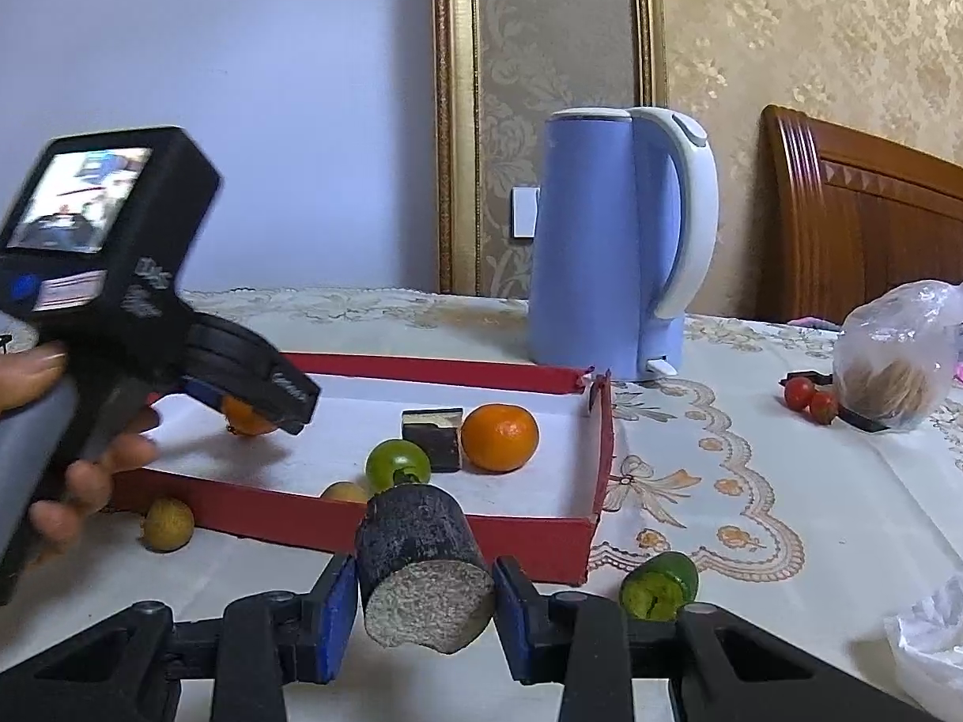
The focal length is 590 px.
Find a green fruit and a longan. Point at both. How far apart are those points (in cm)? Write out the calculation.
Green fruit: pixel (398, 463), depth ~ 30.6 cm
Longan: pixel (168, 525), depth ~ 27.3 cm
Gap across the image ~ 11.7 cm
Depth gap = 30.6 - 27.3 = 3.3 cm
Distance = sqrt(gap across the image**2 + depth gap**2) = sqrt(11.7**2 + 3.3**2) = 12.2 cm
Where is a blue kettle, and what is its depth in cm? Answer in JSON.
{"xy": [621, 240], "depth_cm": 44.1}
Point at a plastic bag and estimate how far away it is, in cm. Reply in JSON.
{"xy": [905, 351], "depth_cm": 33.4}
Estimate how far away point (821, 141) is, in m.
0.853
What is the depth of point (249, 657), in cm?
7.5
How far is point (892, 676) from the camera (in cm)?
17.1
